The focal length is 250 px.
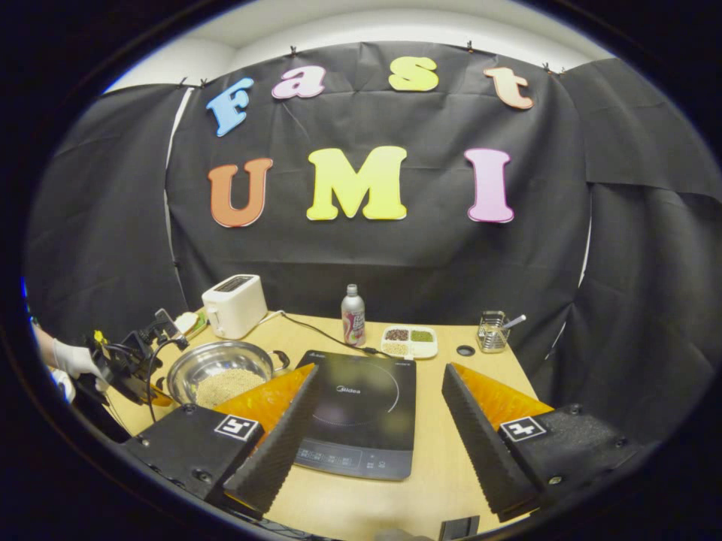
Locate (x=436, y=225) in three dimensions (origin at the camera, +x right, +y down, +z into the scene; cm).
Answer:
(24.8, -17.0, 76.7)

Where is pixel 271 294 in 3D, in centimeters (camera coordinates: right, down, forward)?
(-35.9, 10.9, 92.7)

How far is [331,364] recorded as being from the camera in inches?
20.07

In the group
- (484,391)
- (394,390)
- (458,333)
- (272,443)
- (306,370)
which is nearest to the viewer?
(272,443)

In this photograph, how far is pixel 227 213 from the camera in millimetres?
876

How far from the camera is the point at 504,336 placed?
0.538 m

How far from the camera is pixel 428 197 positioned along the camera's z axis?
2.476ft

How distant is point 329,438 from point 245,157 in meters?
1.074

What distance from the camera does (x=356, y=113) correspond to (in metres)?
0.734

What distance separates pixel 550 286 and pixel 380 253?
67.0cm

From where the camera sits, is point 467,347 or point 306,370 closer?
point 306,370

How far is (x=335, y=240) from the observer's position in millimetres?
840

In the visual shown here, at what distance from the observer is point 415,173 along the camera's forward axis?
74.6cm

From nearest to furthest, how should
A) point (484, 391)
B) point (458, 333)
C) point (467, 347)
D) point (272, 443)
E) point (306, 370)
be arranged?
point (272, 443) < point (484, 391) < point (306, 370) < point (467, 347) < point (458, 333)

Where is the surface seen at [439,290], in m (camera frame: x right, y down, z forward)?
(0.273, 0.078, 0.813)

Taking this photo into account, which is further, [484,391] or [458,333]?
[458,333]

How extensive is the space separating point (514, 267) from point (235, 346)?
2.942ft

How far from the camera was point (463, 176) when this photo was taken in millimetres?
714

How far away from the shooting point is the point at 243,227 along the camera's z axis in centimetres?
88.1

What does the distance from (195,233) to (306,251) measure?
589 millimetres

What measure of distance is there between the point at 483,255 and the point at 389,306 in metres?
0.395

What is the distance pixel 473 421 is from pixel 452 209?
0.778 meters

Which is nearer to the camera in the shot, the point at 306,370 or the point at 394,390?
the point at 306,370
